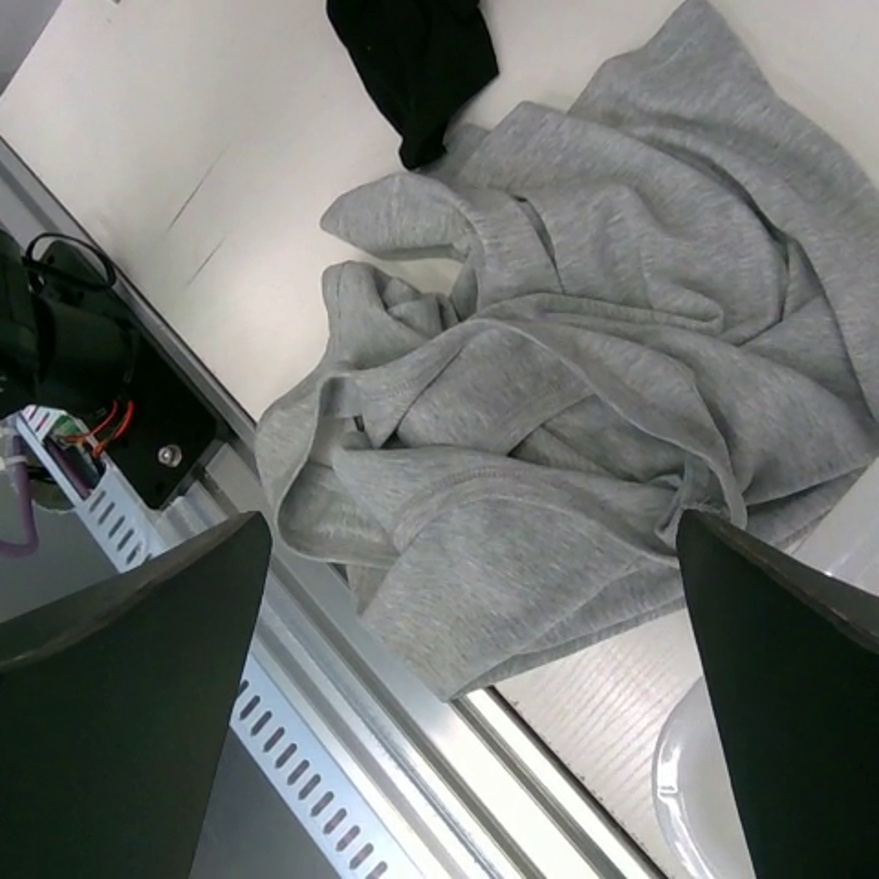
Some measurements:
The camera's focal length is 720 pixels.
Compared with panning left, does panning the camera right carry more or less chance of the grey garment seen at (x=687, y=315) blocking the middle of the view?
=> More
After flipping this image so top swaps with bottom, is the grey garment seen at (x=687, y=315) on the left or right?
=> Right
